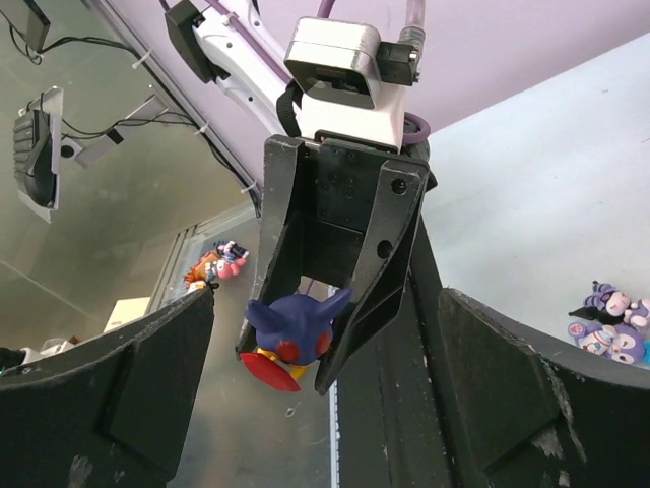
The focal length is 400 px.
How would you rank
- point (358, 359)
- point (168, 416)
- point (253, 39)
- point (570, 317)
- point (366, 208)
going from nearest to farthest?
point (168, 416) → point (366, 208) → point (253, 39) → point (570, 317) → point (358, 359)

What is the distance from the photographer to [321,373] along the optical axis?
198 millimetres

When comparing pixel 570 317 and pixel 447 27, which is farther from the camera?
pixel 447 27

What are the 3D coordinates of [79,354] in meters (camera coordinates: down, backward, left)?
(0.023, -0.083, 0.053)

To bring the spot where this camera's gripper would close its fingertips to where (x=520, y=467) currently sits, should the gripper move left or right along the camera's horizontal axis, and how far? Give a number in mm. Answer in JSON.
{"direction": "right", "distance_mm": 43}

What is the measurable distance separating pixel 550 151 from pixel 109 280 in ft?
5.006

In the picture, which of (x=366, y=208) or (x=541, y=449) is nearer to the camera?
(x=541, y=449)

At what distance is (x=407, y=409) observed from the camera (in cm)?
44.0

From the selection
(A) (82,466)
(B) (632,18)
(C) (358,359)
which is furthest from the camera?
(B) (632,18)

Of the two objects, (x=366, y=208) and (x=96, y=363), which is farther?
(x=366, y=208)

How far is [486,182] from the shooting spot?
61.2cm

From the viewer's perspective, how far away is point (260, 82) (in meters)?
0.372

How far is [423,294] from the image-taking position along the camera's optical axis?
537 millimetres

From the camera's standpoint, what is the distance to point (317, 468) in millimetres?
449

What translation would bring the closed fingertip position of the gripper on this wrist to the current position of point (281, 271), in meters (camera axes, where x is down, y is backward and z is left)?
(-0.002, -0.088, 0.027)

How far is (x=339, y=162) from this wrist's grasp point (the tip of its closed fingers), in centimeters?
9.6

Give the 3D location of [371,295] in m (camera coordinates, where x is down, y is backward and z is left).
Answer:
(0.026, -0.210, -0.022)

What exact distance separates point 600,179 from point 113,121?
0.899 metres

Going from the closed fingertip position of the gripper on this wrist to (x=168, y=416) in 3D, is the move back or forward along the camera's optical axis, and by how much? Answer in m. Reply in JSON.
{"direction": "back", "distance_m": 0.044}

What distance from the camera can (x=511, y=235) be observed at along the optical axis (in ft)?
1.716

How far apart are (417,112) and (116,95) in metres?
0.618

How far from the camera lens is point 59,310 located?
160.4 cm

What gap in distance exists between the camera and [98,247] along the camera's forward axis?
1.413 m

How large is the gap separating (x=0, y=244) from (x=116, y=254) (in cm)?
43.1

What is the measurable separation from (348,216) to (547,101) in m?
0.601

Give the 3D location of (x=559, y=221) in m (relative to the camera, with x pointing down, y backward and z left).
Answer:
(-0.033, -0.499, -0.291)

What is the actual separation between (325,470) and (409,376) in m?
0.141
